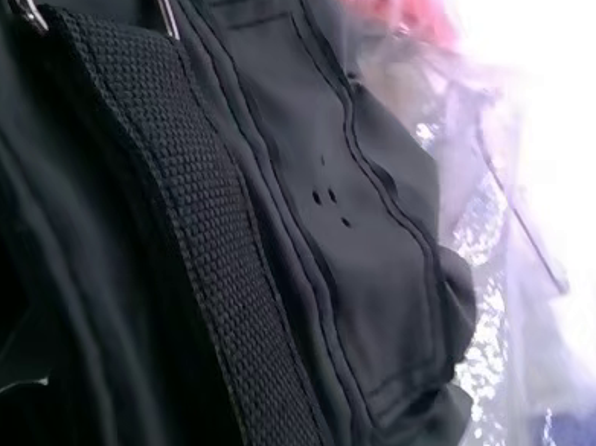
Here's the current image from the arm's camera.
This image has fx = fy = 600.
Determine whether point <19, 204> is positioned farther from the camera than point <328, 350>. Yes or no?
No
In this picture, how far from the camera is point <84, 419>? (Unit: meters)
0.065 m
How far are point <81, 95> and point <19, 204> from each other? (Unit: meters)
0.016 m
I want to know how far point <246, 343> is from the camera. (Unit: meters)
0.078 m
